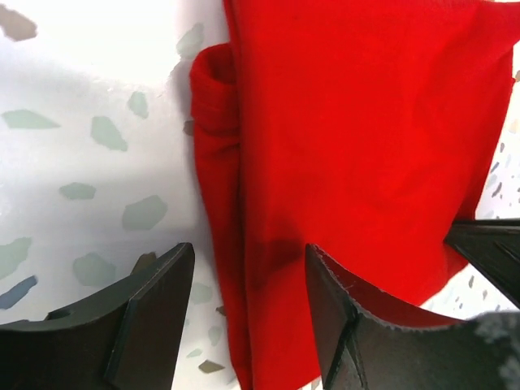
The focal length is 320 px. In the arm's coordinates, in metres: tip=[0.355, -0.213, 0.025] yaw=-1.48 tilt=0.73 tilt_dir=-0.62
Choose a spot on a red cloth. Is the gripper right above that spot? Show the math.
Red cloth: pixel (347, 137)
Where the gripper would land: (247, 249)
Offset right in the picture ≈ 0.057 m
Offset up in the picture ≈ 0.049 m
Picture right, in the arm's axes = (cos(yaw), sin(yaw)) = (cos(-1.48), sin(-1.48)) = (0.091, -0.996)
Picture up, in the arm's axes = (-sin(yaw), cos(yaw)) = (0.996, 0.091)
Move = offset right × picture right + offset up × picture up = 0.057 × (0.091, -0.996) + 0.049 × (0.996, 0.091) = (0.054, -0.052) m
Target = tip + move = (0.355, -0.213) + (0.054, -0.052) = (0.409, -0.265) m
Distance to move = √(0.054² + (-0.052)²) = 0.075 m
Lined up (within 0.02 m)? 0.075 ≥ 0.02, so no
